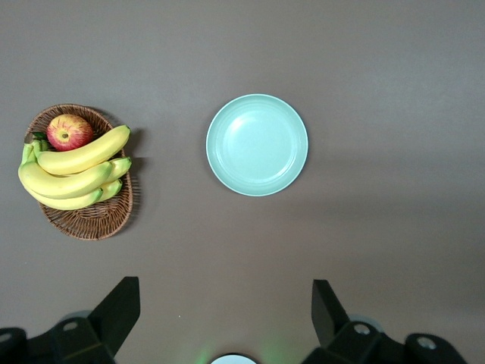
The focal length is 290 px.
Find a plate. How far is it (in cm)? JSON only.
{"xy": [258, 145], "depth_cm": 59.4}
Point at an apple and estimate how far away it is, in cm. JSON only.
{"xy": [68, 132], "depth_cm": 53.6}
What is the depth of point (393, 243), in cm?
63.3
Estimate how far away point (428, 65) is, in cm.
55.8
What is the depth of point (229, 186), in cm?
59.4
